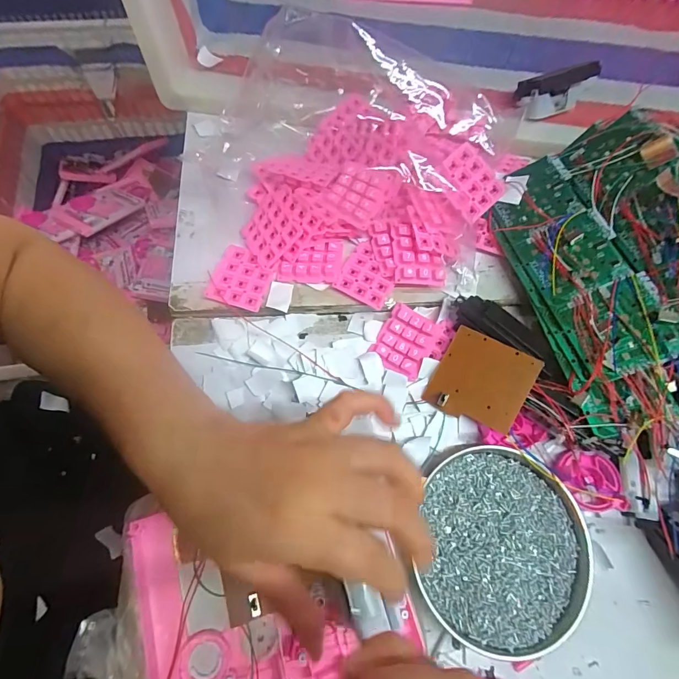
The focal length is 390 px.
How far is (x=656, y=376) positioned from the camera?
295 mm

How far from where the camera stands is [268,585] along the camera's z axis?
0.654 ft

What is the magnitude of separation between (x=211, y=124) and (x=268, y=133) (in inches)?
2.60

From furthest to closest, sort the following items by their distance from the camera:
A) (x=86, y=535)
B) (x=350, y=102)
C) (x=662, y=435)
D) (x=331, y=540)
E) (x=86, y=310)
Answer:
(x=350, y=102), (x=86, y=535), (x=662, y=435), (x=86, y=310), (x=331, y=540)

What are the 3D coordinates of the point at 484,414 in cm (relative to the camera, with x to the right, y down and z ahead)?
(12.1, 6.2, 32.8)

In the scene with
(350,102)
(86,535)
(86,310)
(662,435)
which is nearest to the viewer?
(86,310)

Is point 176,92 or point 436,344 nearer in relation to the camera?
point 436,344

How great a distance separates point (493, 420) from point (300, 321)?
19.1 cm

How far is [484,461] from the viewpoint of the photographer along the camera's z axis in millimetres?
324

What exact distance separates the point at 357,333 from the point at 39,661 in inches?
14.35

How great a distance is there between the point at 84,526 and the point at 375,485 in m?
0.319

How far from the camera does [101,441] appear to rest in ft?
1.262

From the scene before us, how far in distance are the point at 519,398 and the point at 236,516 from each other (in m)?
0.242

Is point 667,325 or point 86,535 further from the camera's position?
point 86,535

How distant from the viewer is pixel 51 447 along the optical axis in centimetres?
36.8

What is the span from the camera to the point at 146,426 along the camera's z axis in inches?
8.38

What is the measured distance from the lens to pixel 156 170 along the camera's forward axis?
42.95 inches

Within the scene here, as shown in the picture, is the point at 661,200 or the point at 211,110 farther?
the point at 211,110

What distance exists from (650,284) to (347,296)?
24.8cm

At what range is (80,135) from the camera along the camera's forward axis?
109.8cm

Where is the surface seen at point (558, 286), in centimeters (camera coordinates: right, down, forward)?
(19.4, -4.7, 34.8)

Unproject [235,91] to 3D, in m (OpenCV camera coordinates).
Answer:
(-0.114, -0.270, 0.427)

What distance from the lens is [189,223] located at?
388 mm
